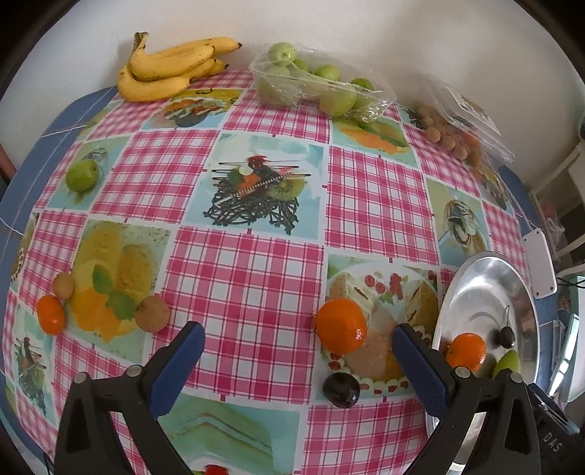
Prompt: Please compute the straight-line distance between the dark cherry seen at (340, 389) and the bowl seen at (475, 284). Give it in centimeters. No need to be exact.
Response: 19 centimeters

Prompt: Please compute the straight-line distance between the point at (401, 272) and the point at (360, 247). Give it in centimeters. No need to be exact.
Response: 4 centimeters

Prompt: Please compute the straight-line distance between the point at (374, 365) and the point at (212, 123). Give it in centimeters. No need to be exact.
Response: 30 centimeters

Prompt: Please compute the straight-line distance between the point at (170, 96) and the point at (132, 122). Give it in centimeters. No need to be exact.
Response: 7 centimeters

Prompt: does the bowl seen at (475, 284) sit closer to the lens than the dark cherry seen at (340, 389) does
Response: No

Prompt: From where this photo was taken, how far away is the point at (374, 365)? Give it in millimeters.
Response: 153 millimeters

